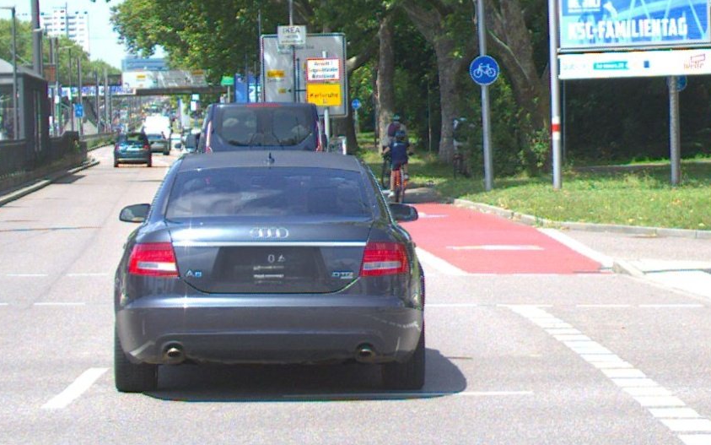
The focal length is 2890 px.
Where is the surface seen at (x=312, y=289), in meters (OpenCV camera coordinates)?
(-0.23, 0.36, 15.91)

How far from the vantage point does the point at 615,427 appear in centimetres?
1491

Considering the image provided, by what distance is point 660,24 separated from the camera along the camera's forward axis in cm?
5515

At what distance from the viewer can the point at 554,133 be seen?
2617 inches

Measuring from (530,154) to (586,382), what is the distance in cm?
4869

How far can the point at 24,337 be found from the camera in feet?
70.4

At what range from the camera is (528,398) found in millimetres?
16649

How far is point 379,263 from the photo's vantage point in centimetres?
1595

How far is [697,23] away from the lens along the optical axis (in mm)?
54881

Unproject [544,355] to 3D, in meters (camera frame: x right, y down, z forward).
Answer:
(1.30, 0.91, 19.95)

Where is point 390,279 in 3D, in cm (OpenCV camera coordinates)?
(19, 31, 1603)

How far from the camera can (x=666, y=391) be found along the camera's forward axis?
16929 mm

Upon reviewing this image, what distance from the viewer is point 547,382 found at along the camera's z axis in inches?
699
